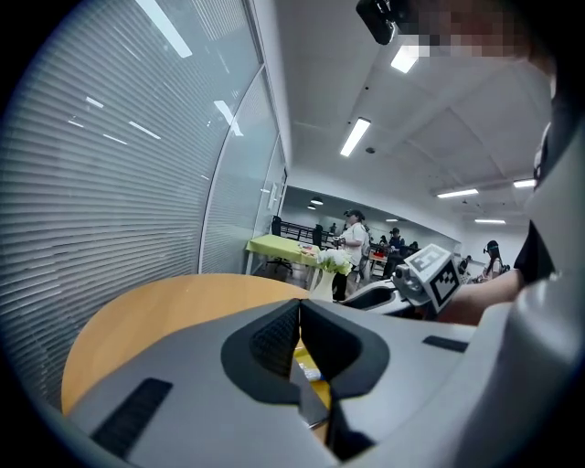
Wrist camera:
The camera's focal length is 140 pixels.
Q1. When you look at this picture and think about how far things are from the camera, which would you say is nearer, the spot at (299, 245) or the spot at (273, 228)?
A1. The spot at (299, 245).

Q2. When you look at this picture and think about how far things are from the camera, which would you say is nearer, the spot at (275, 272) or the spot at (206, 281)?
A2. The spot at (206, 281).

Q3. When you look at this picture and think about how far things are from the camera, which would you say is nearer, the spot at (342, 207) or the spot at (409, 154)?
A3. The spot at (409, 154).

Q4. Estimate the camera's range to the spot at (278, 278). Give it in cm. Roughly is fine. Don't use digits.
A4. Two hundred sixty-one centimetres.

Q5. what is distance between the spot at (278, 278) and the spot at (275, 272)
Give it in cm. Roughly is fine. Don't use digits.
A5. Twenty-four centimetres.

